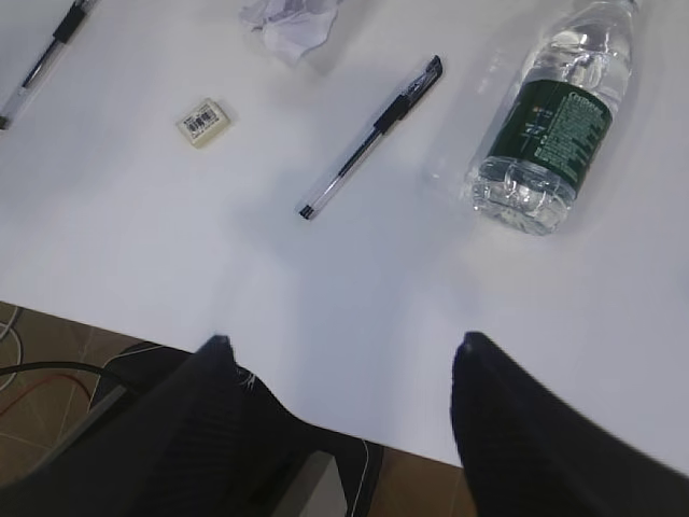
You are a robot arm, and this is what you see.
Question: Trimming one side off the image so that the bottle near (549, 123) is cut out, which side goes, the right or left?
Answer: right

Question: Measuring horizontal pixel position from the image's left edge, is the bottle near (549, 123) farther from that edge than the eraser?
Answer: yes

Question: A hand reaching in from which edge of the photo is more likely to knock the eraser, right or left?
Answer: left

